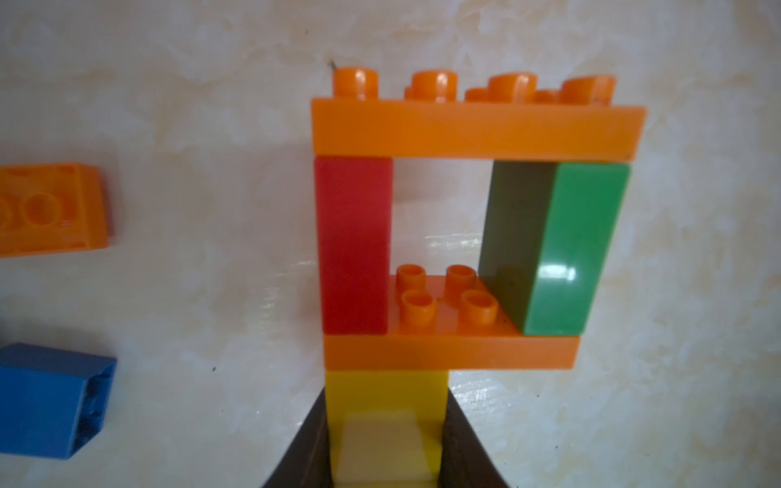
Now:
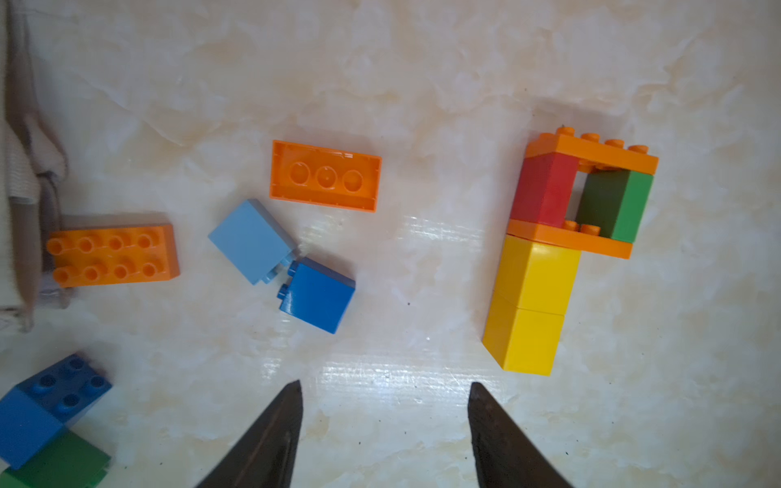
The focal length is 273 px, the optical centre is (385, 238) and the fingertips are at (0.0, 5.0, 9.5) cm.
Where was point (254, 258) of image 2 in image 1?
out of view
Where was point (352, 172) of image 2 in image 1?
[35, 196]
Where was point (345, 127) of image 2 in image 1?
[37, 132]
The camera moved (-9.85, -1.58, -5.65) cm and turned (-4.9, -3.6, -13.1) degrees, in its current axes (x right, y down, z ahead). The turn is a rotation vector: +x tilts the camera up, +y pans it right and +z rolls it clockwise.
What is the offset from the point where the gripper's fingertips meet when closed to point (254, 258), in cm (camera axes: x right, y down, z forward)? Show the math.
In image 1: out of view, so can't triangulate
Depth by eye ≈ 16.5 cm
Right of the camera = (x - centre x) * depth / focal length = (254 - 385) * 16.5 / 273 = -7.9 cm
Down from the camera = (y - centre y) * depth / focal length = (258 - 238) * 16.5 / 273 = 1.2 cm
From the fingertips = (right, down, depth) - fingertips = (-7.9, 1.2, 16.5) - (0.0, 5.0, 9.5) = (-7.9, -3.8, 7.0) cm
Between the fingers? no
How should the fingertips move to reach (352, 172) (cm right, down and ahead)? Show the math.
In image 1: (35, 196)
Lens distortion: small
Without the rotation = (35, 196) rotated by (4.9, 3.6, 13.1) degrees = (88, 102)
Parallax in x = 88 - 352 = -264 px
Pixels from centre = 88 - 385 = -297 px
Depth = (focal length * move right - pixels from centre * move ahead) / parallax = (273 * (-9.85) - (-297) * (-5.65)) / (-264) = (-2689.05 - 1678.05) / (-264) = -4367.1 / (-264) = 16.5 cm
Right of the camera ≈ -2.0 cm
Down from the camera ≈ -3.8 cm
From the fingertips = (right, down, depth) - fingertips = (-2.0, -3.8, 16.5) - (0.0, 5.0, 9.5) = (-2.0, -8.8, 7.0) cm
Between the fingers? no
